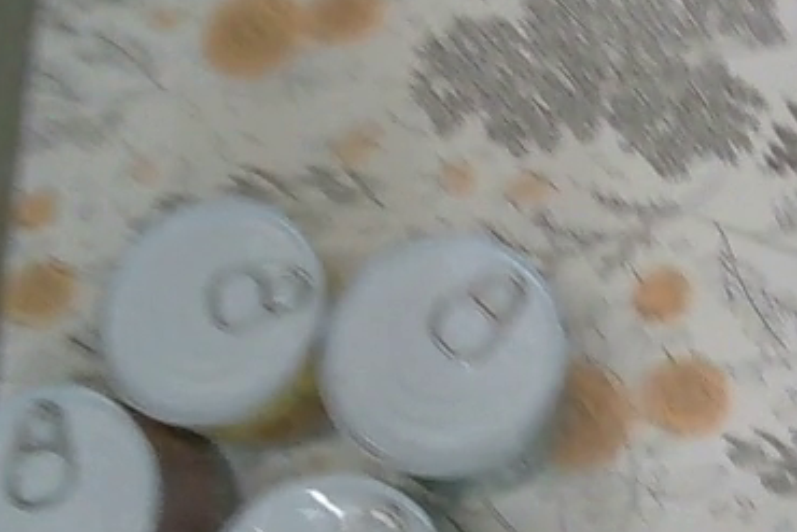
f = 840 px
**Question:** Width across the lid at [446, 352], please.
[a] 3.6 cm
[b] 14.8 cm
[c] 7.3 cm
**Answer:** [c] 7.3 cm

**Question:** What is the depth value of the lid at [446, 352]?
[a] 12.6 cm
[b] 25.2 cm
[c] 50.2 cm
**Answer:** [b] 25.2 cm

